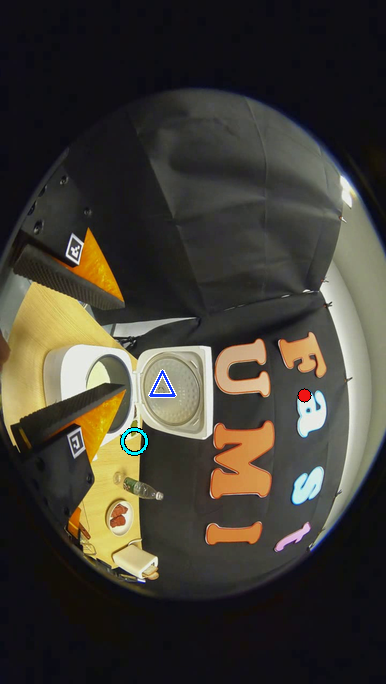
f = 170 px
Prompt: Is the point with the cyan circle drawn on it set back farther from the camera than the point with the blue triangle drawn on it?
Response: Yes

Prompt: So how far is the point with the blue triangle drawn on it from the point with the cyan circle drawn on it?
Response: 18.4 inches

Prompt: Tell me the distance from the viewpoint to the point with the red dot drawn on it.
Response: 25.9 inches

